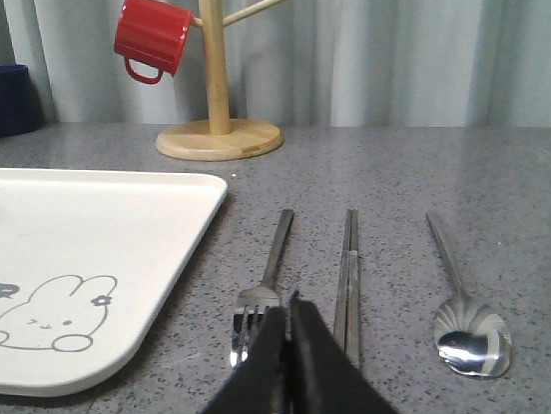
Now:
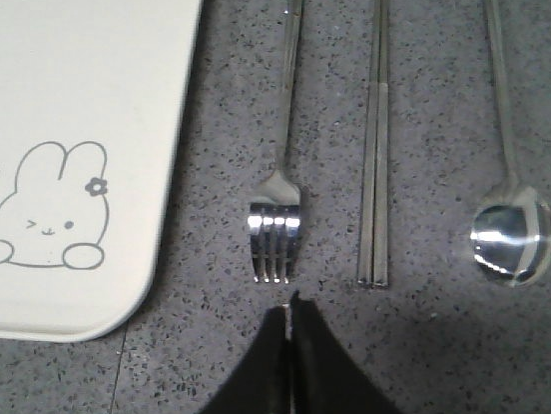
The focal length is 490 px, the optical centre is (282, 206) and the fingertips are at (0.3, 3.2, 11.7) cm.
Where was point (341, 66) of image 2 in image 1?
[321, 245]
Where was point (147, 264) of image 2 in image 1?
[129, 342]
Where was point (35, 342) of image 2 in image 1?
out of view
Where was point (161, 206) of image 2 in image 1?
[153, 310]
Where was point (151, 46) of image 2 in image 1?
[172, 230]
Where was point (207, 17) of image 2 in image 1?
[219, 219]
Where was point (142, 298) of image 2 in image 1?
[118, 366]
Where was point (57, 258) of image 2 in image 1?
[47, 343]
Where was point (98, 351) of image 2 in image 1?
out of view
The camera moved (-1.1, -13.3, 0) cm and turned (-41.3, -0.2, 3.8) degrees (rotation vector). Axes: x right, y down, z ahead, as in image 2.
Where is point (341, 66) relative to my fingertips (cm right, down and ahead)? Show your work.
In image 1: (321, 245)
Lens distortion: small
Without the rotation = (321, 245) rotated by (41.3, 0.2, -3.8) degrees = (322, -164)
Parallax in y = -164 - 66 = -230 px
Pixels from centre = -164 - 206 = -370 px
Depth = (focal length · move down - pixels from centre · move ahead) / parallax = (490 · (-13.3) - (-370) · 0) / (-230) = (-6517 - 0) / (-230) = -6517 / (-230) = 28.3 cm
Right of the camera = (x - centre x) · depth / focal length = (341 - 282) · 28.3 / 490 = 3.4 cm
Down from the camera = (y - centre y) · depth / focal length = (66 - 206) · 28.3 / 490 = -8.1 cm
From the fingertips = (right, down, depth) - fingertips = (3.4, -8.1, 28.3) - (0.3, 3.2, 11.7) = (3.1, -11.3, 16.6) cm
Between the fingers? no
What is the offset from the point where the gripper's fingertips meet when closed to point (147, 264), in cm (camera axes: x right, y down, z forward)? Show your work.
In image 1: (129, 342)
Lens distortion: small
Without the rotation = (129, 342) rotated by (41.3, 0.2, -3.8) degrees = (119, -19)
Parallax in y = -19 - 264 = -283 px
Pixels from centre = -19 - 206 = -225 px
Depth = (focal length · move down - pixels from centre · move ahead) / parallax = (490 · (-13.3) - (-225) · 0) / (-283) = (-6517 - 0) / (-283) = -6517 / (-283) = 23.0 cm
Right of the camera = (x - centre x) · depth / focal length = (147 - 282) · 23.0 / 490 = -6.3 cm
Down from the camera = (y - centre y) · depth / focal length = (264 - 206) · 23.0 / 490 = 2.7 cm
From the fingertips = (right, down, depth) - fingertips = (-6.3, 2.7, 23.0) - (0.3, 3.2, 11.7) = (-6.6, -0.5, 11.3) cm
Between the fingers? no
